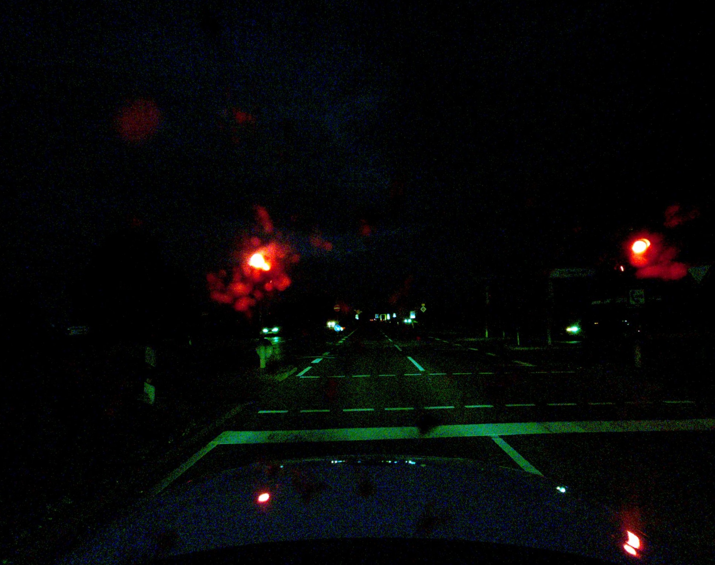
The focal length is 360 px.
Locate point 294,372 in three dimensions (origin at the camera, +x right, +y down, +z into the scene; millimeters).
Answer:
(-1834, 2582, 10319)

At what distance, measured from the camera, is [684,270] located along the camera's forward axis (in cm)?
1035

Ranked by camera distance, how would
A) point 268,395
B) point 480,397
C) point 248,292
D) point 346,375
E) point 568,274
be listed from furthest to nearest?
point 568,274, point 248,292, point 346,375, point 268,395, point 480,397

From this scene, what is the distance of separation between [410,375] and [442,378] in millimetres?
900

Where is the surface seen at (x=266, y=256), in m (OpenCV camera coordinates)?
(-2.72, -0.74, 10.95)

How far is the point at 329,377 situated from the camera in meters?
9.51

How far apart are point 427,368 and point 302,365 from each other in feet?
14.3

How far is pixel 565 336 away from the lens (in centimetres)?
2262

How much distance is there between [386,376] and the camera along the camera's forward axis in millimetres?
9500

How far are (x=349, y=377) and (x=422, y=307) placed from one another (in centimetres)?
3729

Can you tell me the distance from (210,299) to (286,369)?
1112 inches

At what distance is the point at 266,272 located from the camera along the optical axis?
11212 millimetres

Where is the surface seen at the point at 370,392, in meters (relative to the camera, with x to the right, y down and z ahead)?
(0.27, 2.27, 7.42)

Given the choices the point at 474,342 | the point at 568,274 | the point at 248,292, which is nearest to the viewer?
the point at 248,292

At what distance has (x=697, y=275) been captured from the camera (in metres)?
10.2

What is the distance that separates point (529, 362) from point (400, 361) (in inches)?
172

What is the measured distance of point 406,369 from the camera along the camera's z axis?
35.2ft

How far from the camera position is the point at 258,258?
1071 centimetres

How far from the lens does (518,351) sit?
1603cm

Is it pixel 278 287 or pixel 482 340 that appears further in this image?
pixel 482 340

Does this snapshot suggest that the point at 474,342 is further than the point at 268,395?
Yes

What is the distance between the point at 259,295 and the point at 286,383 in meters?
3.17
